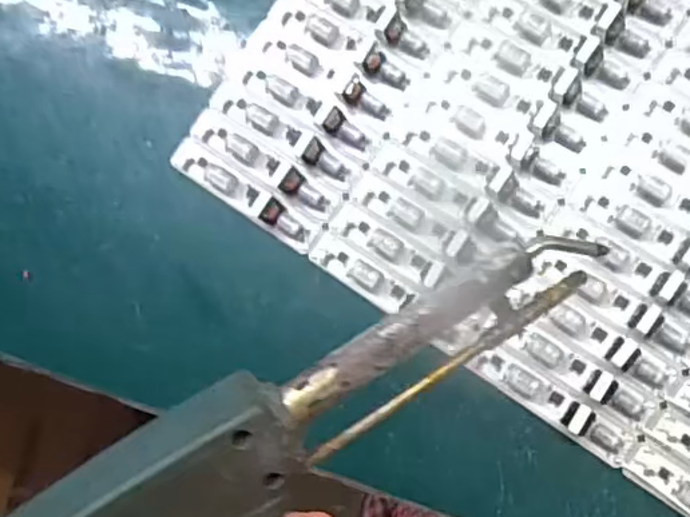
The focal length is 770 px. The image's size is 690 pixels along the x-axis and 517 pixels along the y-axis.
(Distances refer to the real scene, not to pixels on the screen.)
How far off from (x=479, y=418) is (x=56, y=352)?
0.18m

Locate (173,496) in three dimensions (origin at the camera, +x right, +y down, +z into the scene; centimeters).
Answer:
(-4.3, 6.0, 19.3)

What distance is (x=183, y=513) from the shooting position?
7.71 inches

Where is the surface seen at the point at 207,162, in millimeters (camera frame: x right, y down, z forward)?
(-57, -40, 338)

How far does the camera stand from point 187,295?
0.33 metres

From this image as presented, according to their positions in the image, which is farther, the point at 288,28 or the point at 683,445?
the point at 288,28

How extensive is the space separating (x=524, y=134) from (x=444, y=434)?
124mm

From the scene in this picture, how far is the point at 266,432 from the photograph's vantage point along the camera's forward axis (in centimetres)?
19.8

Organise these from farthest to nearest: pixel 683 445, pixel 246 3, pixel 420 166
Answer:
pixel 246 3 > pixel 420 166 > pixel 683 445

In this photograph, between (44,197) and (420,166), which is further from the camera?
(44,197)

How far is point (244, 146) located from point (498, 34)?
11.5cm

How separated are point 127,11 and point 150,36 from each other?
0.02 m

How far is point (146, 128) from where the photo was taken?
0.35 m

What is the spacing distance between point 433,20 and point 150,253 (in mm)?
155

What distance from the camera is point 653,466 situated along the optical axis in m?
0.27

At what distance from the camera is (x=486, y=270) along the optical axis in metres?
0.22

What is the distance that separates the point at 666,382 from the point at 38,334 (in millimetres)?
264

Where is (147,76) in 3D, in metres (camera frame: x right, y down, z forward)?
(-0.085, -0.079, 0.356)

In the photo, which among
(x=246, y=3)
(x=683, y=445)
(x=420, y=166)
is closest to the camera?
(x=683, y=445)

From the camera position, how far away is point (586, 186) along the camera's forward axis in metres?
0.30

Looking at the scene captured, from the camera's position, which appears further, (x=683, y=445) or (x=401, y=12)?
(x=401, y=12)

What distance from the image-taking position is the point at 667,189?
28.4cm

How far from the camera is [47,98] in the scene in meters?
0.37
